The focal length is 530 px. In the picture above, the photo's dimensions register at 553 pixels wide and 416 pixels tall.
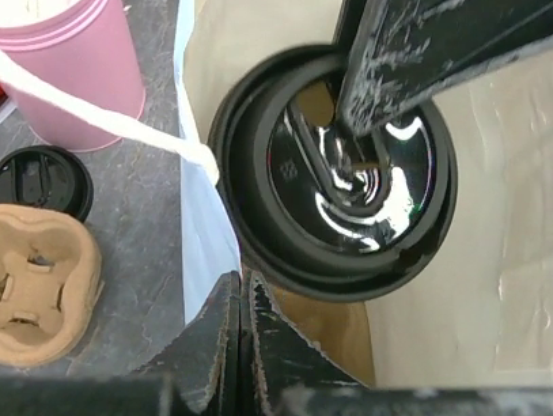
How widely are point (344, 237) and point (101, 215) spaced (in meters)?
0.303

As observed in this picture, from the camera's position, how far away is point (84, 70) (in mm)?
359

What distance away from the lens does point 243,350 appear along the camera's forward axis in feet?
0.314

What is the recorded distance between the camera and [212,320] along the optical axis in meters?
0.106

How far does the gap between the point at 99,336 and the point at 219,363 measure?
0.336 metres

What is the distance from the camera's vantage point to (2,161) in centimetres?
41.4

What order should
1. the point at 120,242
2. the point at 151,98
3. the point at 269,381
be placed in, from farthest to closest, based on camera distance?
the point at 151,98, the point at 120,242, the point at 269,381

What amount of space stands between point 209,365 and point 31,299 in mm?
344

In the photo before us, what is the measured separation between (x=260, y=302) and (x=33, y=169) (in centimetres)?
36.5

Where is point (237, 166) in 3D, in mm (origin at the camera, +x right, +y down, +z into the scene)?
(-12, -13, 165)

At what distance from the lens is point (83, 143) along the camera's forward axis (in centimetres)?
43.4

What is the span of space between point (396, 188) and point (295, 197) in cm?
3.6

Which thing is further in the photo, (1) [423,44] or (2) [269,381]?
(1) [423,44]

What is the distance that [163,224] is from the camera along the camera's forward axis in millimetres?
425

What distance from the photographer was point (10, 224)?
0.359 m

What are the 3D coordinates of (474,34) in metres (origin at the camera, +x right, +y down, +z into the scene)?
(0.056, -0.049, 0.155)

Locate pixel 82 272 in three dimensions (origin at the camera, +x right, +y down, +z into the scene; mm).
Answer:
(-132, 44, 353)

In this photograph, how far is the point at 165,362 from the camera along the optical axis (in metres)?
0.085

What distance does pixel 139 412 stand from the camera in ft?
0.116

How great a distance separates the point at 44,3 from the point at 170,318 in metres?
0.246

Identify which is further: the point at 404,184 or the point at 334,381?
the point at 404,184

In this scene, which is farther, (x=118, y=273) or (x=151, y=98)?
(x=151, y=98)

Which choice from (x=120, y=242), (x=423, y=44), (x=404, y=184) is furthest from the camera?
(x=120, y=242)
